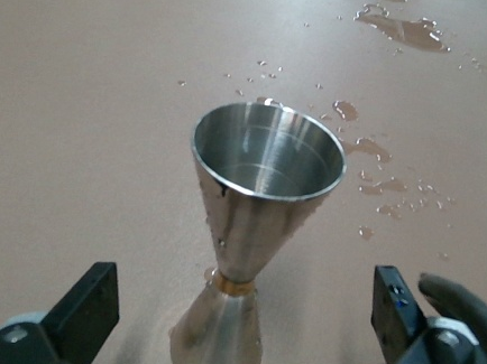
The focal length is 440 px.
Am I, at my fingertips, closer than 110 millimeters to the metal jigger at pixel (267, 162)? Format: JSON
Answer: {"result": true}
